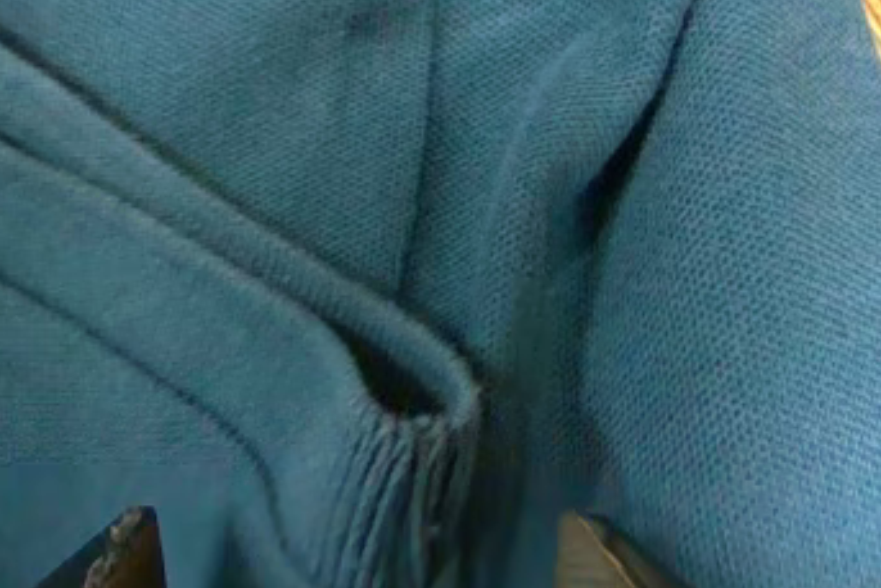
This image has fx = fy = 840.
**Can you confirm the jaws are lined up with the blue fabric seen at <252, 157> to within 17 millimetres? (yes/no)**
no

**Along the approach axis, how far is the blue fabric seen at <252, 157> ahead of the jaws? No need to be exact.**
approx. 4 centimetres

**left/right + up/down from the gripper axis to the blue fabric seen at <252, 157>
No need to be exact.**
left 2 centimetres, then up 3 centimetres

